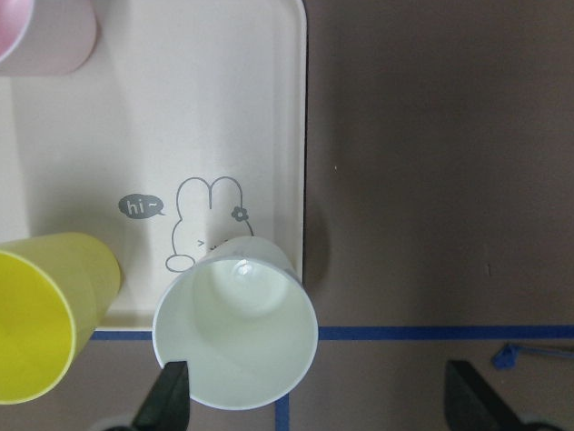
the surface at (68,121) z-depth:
0.260m.
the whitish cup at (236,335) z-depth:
0.256m.
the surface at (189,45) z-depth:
0.252m.
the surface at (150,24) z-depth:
0.250m.
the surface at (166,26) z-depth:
0.250m.
